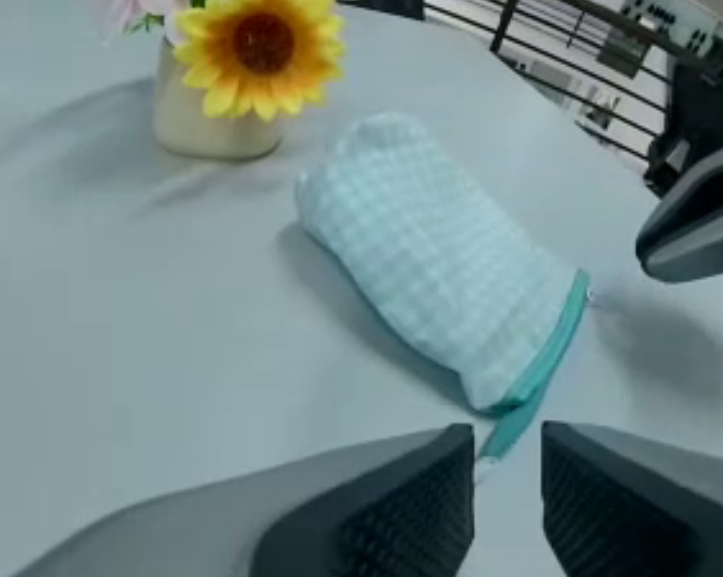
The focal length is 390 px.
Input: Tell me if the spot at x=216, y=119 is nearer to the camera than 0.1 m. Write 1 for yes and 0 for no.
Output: 0
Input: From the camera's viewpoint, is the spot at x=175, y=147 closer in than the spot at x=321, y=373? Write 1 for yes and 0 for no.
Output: 0
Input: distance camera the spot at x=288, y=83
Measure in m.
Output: 0.233 m.
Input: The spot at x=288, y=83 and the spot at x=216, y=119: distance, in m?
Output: 0.061 m.
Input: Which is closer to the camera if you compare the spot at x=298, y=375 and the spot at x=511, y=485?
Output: The spot at x=511, y=485.
